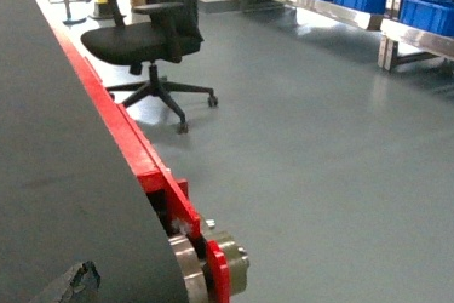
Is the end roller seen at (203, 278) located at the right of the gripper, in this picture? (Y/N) N
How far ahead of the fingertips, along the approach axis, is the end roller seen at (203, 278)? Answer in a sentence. The approach-axis offset between the TCP and the end roller seen at (203, 278) is 26.8 centimeters.
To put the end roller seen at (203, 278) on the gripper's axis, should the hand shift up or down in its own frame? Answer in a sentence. For pointing at the end roller seen at (203, 278), the required vertical shift in gripper coordinates is down.
